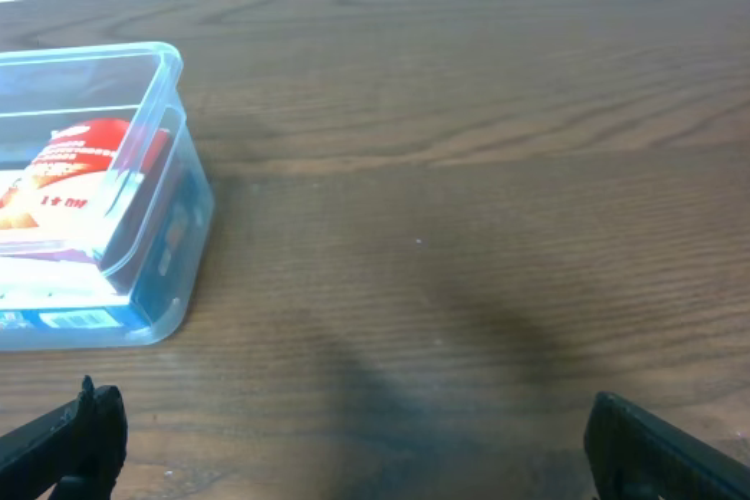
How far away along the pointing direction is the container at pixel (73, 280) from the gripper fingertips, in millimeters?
Around 116 mm.
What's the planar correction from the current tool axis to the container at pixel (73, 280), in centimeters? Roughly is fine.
13 cm to the left and 3 cm down.
